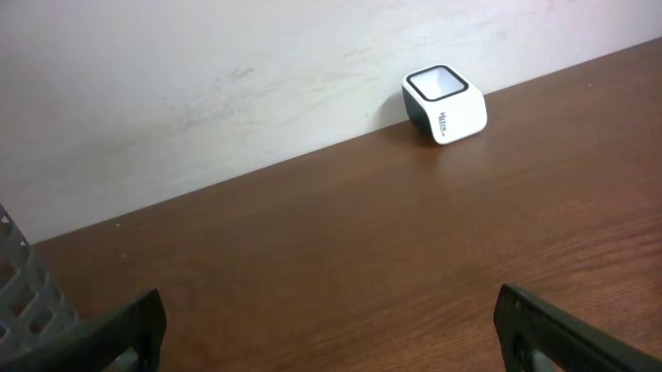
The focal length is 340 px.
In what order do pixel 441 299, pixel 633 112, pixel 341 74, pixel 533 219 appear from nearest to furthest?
pixel 441 299, pixel 533 219, pixel 633 112, pixel 341 74

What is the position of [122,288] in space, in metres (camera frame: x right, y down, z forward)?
(-0.274, 0.134, 0.435)

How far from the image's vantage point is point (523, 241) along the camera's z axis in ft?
1.043

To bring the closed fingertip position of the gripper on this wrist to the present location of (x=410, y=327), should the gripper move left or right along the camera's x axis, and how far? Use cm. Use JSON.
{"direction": "right", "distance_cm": 6.5}

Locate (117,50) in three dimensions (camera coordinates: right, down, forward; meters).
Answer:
(-0.335, -0.213, 0.518)

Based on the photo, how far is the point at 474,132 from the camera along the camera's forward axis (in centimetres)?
51.1

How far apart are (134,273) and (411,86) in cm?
49.4

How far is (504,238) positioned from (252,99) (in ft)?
1.463

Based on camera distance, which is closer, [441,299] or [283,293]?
[441,299]

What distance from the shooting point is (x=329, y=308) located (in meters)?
0.316

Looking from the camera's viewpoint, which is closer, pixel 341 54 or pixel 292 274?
pixel 292 274

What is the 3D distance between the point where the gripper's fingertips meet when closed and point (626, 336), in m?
0.247

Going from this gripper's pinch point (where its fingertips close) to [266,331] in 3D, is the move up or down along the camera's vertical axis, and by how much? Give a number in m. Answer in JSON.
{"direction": "down", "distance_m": 0.102}

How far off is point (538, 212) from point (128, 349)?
1.217ft

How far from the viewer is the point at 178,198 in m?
0.629

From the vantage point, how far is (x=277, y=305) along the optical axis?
337 mm

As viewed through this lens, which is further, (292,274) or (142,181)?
(142,181)

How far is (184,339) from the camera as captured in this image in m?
0.333

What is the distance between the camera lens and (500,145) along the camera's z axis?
1.547ft

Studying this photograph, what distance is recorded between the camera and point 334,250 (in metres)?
0.383

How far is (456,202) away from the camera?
0.395 meters

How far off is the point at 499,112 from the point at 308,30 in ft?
1.125

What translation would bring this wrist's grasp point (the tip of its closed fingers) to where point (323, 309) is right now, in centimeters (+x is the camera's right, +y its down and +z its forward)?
(-0.8, 8.2, 22.2)

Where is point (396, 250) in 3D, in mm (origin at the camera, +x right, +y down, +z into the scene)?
(68, 67, 355)

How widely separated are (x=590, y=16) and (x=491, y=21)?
18.8cm

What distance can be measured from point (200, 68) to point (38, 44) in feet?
0.761

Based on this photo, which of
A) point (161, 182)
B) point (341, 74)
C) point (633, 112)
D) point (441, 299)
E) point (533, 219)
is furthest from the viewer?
point (161, 182)
